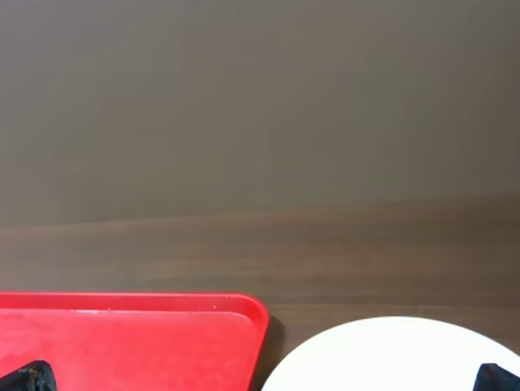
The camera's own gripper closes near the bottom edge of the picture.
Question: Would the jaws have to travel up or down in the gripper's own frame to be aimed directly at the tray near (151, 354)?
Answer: down

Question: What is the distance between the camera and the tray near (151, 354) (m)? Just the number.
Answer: 0.383

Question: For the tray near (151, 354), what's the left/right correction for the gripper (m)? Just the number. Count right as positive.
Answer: -0.102

